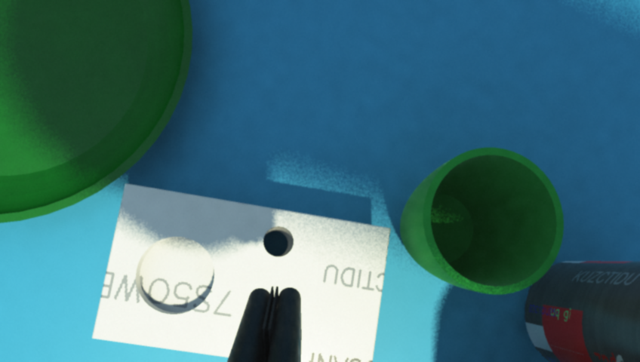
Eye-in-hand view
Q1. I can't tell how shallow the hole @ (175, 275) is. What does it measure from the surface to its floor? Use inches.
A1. 0.3 inches

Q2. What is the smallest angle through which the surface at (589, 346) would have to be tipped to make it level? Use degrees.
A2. 90°

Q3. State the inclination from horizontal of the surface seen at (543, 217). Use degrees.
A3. 88°

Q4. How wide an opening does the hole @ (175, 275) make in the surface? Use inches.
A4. 1.2 inches

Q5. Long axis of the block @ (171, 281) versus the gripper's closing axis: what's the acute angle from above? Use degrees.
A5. 10°

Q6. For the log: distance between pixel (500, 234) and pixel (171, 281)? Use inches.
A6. 5.7 inches

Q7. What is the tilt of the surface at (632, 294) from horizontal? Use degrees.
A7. 90°

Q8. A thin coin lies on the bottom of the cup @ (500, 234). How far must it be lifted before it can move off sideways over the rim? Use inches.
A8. 2.4 inches

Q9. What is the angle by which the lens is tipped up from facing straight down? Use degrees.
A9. 10°

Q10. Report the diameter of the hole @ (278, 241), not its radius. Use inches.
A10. 0.5 inches

